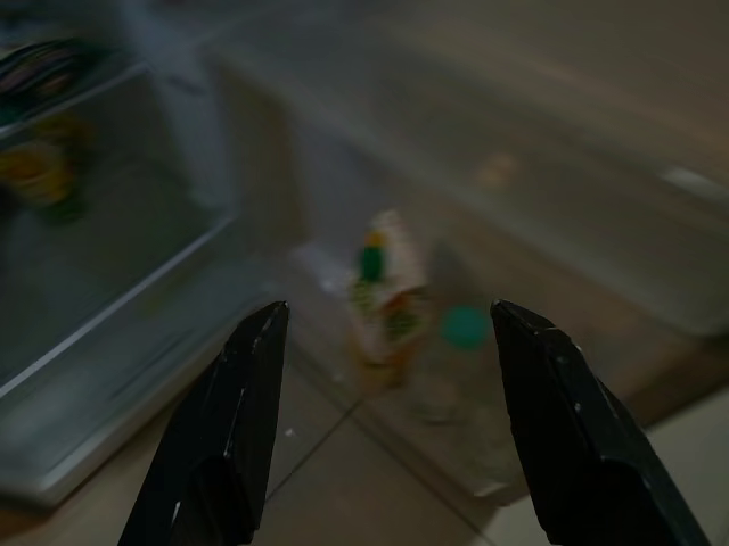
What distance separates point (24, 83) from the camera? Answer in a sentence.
Point (24, 83) sits about 18.8 inches away.
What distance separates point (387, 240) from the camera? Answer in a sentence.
Point (387, 240) sits about 12.2 inches away.
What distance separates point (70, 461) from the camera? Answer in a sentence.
Point (70, 461) sits about 25.7 inches away.
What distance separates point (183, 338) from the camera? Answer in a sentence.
Point (183, 338) sits about 27.5 inches away.
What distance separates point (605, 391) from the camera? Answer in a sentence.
Point (605, 391) sits about 3.0 inches away.
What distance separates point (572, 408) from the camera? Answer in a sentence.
Point (572, 408) sits about 2.8 inches away.
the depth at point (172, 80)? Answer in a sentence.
It's 20.3 inches away.
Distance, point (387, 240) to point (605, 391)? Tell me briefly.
Around 9.4 inches, point to point.
